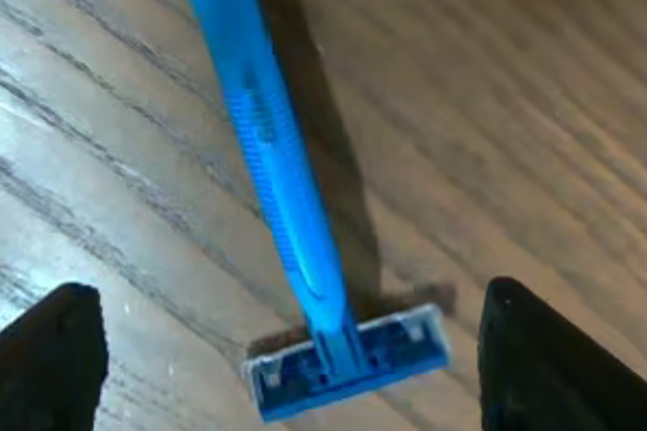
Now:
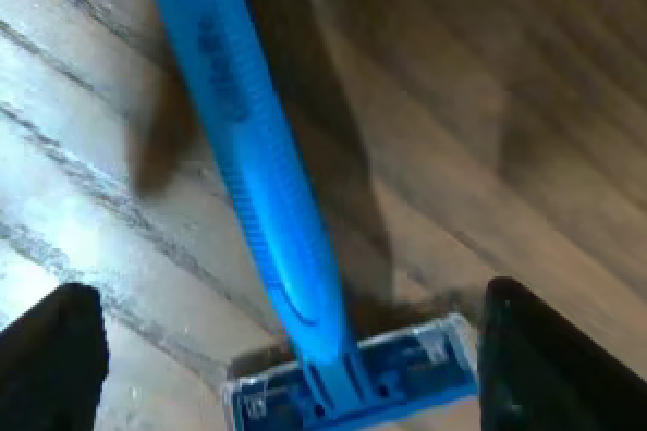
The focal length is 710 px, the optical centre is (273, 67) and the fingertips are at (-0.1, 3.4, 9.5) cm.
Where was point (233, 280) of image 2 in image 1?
[257, 275]
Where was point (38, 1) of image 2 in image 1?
[114, 51]
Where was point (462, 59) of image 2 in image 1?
[435, 99]
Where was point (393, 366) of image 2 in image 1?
[382, 344]
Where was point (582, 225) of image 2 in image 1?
[530, 232]
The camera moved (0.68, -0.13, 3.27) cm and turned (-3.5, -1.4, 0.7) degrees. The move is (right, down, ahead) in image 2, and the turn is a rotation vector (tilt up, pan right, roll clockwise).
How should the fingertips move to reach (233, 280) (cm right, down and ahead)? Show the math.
Same point in image 1: (257, 275)
Lens distortion: small
With the camera's turn undone = (257, 275) rotated by (3.5, 1.4, -0.7) degrees = (277, 229)
Disparity in y = 229 - 280 = -51 px
Pixels from centre = 229 - 67 = 162 px
Depth = (focal length · move down - pixels from centre · move ahead) / disparity = (710 · (-0.13) - 162 · 3.27) / (-51) = (-92.3 - 529.74) / (-51) = -622.04 / (-51) = 12.2 cm
Right of the camera = (x - centre x) · depth / focal length = (233 - 273) · 12.2 / 710 = -0.7 cm
Down from the camera = (y - centre y) · depth / focal length = (280 - 67) · 12.2 / 710 = 3.7 cm
From the fingertips = (right, down, depth) - fingertips = (-0.7, 3.7, 12.2) - (-0.1, 3.4, 9.5) = (-0.6, 0.3, 2.7) cm
Is that point where the fingertips would close? no
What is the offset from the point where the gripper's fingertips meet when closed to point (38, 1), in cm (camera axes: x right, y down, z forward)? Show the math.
Same point in image 1: (114, 51)
Lens distortion: small
With the camera's turn undone = (114, 51) rotated by (3.5, 1.4, -0.7) degrees = (131, 10)
Disparity in x = 131 - 38 = 93 px
Pixels from centre = 131 - 273 = -142 px
Depth = (focal length · move right - pixels from centre · move ahead) / disparity = (710 · 0.68 - (-142) · 3.27) / 93 = (482.8 - (-464.34)) / 93 = 947.14 / 93 = 10.2 cm
Right of the camera = (x - centre x) · depth / focal length = (38 - 273) · 10.2 / 710 = -3.4 cm
Down from the camera = (y - centre y) · depth / focal length = (1 - 67) · 10.2 / 710 = -0.9 cm
From the fingertips = (right, down, depth) - fingertips = (-3.4, -0.9, 10.2) - (-0.1, 3.4, 9.5) = (-3.3, -4.3, 0.7) cm
Is that point where the fingertips would close? no
